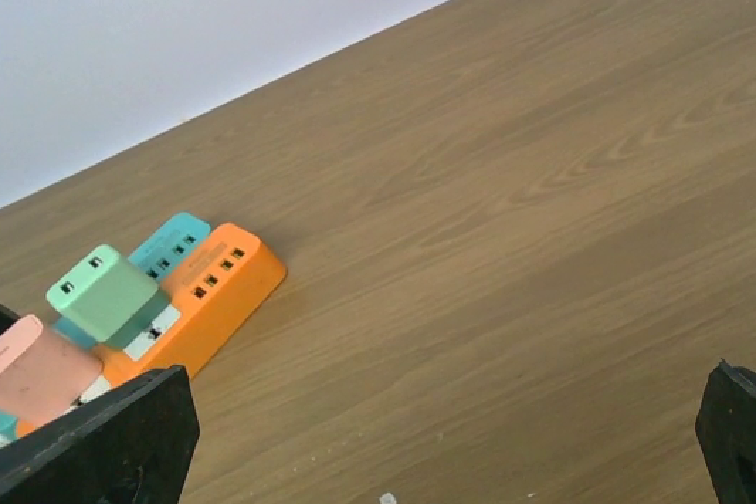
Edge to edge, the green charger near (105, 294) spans 5.0 centimetres.
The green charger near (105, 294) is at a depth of 29.3 centimetres.
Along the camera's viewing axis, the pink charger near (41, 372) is 27.8 centimetres out.
